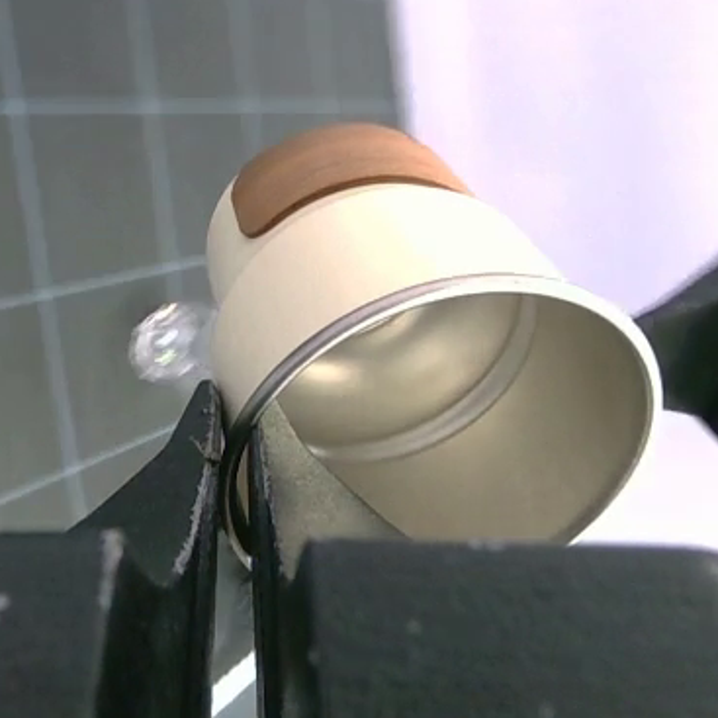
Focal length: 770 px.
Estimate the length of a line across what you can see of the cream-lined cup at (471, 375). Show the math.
Real span ≈ 10.2 cm
Opposite edges: (214, 215), (629, 474)
Span in pixels = sqrt((629 - 214)^2 + (474 - 215)^2) = 489 px
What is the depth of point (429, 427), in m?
0.182
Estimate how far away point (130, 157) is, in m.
0.505
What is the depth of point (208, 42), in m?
0.563
